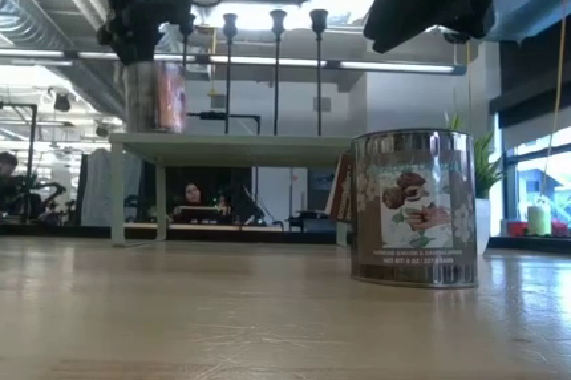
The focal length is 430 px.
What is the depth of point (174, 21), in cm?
51.2
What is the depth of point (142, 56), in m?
0.575
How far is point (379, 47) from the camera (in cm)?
34.1
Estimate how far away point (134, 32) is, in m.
0.545
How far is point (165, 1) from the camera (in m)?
0.505
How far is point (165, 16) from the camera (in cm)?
50.6
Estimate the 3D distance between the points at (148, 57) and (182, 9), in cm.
8.1
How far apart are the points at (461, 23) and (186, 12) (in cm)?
35.1
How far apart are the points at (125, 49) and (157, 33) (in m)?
0.046
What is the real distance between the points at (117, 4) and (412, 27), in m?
0.377
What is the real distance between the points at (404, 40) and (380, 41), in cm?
1.8
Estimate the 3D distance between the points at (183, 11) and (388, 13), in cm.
34.9
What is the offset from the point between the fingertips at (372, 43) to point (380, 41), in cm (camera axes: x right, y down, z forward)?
0.8, -0.3, 0.7
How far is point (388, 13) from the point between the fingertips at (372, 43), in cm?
2.6
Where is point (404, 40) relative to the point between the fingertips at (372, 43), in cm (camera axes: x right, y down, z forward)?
2.6, -0.3, 0.4
